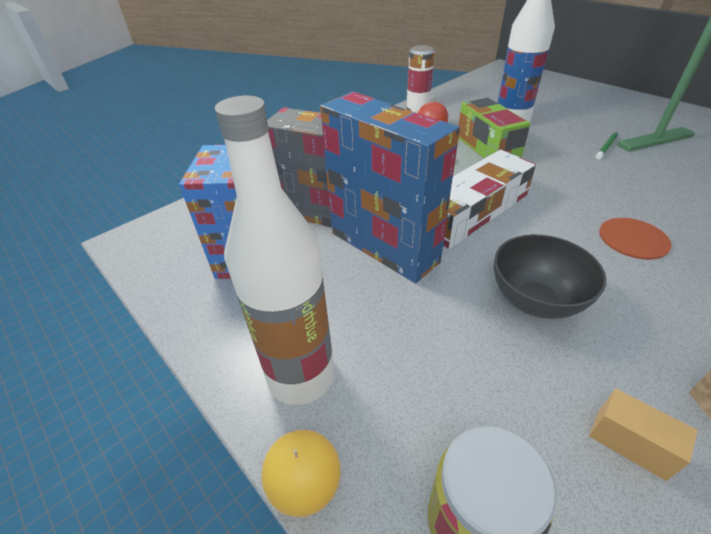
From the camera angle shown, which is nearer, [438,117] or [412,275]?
[412,275]

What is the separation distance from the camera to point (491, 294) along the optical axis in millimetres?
539

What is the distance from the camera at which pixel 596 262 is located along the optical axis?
19.56 inches

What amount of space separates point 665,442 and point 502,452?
0.172 meters

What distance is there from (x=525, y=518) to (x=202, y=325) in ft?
1.325

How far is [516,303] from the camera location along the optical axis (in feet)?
1.574

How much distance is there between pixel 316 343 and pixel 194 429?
83.9 centimetres

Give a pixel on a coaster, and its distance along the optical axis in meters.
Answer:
(635, 238), 0.602 meters

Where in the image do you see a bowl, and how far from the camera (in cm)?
[547, 276], 54.7 cm

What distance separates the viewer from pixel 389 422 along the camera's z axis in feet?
1.367

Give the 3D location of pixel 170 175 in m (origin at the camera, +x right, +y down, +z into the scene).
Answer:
(-0.891, -0.438, 1.982)

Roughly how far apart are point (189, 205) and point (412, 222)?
26.7cm

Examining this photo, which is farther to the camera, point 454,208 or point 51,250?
point 51,250

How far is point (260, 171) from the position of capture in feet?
0.897

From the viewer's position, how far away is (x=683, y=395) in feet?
1.399

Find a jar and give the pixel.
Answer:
(491, 486)

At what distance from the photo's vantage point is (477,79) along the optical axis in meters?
1.101

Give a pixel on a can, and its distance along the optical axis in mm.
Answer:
[419,76], 891 mm

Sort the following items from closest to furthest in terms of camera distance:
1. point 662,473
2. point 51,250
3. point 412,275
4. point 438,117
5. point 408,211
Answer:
point 662,473, point 408,211, point 412,275, point 438,117, point 51,250

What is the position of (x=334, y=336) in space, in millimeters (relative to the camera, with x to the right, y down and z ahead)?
(-25, 84, 497)

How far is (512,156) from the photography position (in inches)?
26.74
